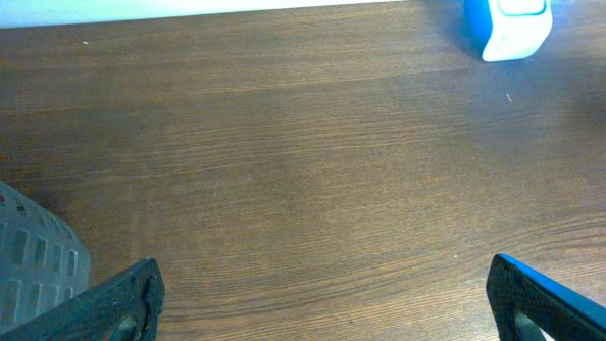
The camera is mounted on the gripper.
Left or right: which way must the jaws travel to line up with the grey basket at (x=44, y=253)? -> Left, that's it.
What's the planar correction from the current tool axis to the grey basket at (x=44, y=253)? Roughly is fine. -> Move the gripper 0.22 metres left and 0.11 metres down.
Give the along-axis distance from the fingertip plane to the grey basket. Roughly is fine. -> The grey basket: 0.13 metres.
